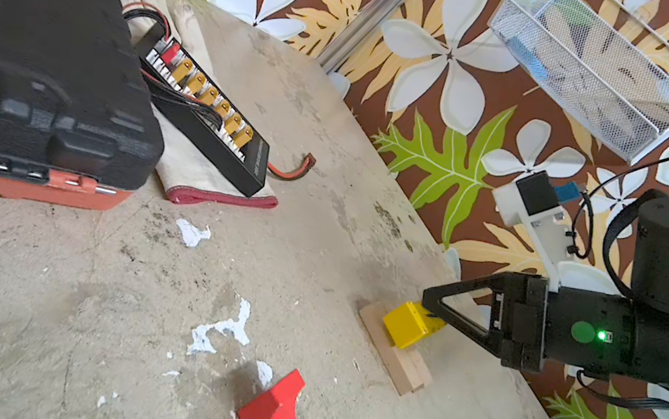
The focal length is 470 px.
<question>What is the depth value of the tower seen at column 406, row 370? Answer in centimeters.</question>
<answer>42.1 cm</answer>
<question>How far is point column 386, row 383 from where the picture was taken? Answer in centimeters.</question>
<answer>41.1 cm</answer>
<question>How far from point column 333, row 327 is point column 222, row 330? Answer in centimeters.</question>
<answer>12.5 cm</answer>
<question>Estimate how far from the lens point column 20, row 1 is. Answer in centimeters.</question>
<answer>21.5 cm</answer>
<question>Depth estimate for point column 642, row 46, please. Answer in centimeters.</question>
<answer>73.2 cm</answer>
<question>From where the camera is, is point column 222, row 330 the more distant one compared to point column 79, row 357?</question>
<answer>Yes</answer>
